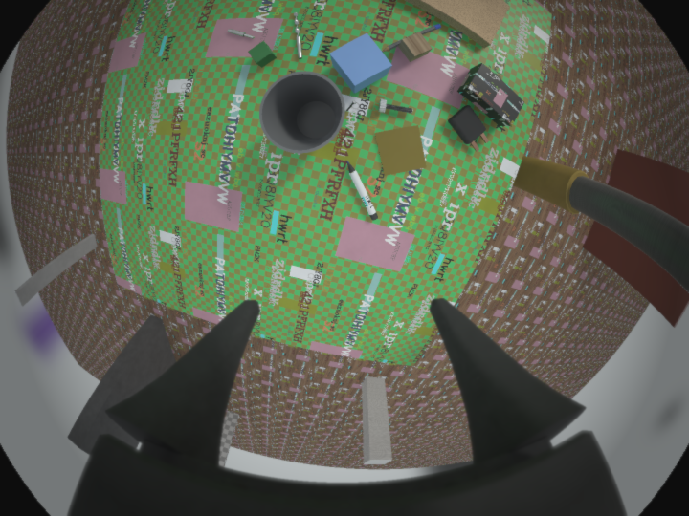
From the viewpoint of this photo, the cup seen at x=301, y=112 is 29.3 centimeters away.
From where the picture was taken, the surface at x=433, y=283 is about 42.4 centimeters away.
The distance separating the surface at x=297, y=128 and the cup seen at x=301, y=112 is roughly 2.6 centimeters.
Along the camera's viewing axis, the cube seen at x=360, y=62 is 22.1 centimeters out.
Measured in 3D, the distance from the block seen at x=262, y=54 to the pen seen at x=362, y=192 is 24.8 centimeters.
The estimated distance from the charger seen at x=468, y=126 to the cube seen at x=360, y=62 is 17.3 centimeters.
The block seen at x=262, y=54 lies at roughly 23.3 centimeters from the camera.
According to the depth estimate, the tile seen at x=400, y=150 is 31.7 centimeters from the camera.
